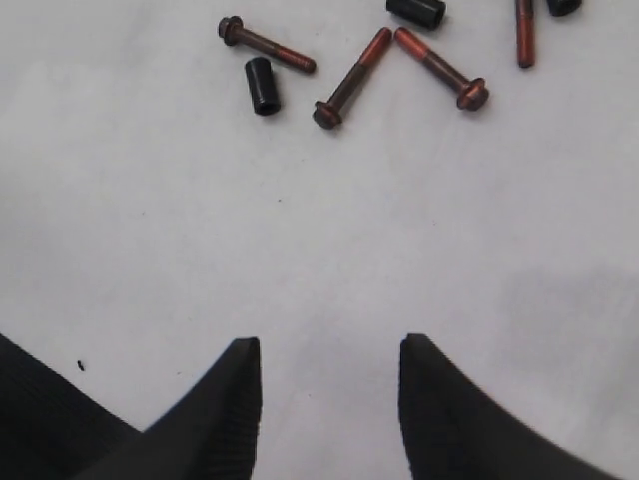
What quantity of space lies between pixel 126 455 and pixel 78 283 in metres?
0.297

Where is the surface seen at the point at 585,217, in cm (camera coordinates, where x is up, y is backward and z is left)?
(0.1, -26.4, -13.9)

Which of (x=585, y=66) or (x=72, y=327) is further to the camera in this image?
(x=72, y=327)

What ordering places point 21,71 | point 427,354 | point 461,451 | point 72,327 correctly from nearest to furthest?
point 461,451 → point 427,354 → point 72,327 → point 21,71

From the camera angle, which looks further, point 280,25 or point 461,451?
point 280,25

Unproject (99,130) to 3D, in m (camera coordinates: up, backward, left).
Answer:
(0.064, -0.360, 0.164)

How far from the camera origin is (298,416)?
0.906 ft

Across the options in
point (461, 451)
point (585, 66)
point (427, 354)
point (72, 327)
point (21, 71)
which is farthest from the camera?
point (21, 71)

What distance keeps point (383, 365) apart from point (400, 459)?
4.7 cm

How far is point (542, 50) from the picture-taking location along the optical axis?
0.953 feet

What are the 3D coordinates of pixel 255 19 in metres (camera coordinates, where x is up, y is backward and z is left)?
(0.140, -0.348, 0.049)

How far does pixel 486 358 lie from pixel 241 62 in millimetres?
246

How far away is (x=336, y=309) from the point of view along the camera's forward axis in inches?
11.23

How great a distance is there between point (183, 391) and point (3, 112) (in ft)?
0.875

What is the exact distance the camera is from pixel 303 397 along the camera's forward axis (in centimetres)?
27.8

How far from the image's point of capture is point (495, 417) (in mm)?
85

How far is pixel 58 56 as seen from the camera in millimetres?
387

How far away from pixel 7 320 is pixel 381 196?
0.270 meters

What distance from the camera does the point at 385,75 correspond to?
31.3cm

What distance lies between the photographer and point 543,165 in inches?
10.84

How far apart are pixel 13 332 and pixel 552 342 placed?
0.340 metres

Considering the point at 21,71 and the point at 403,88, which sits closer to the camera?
the point at 403,88

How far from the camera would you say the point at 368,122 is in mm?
308
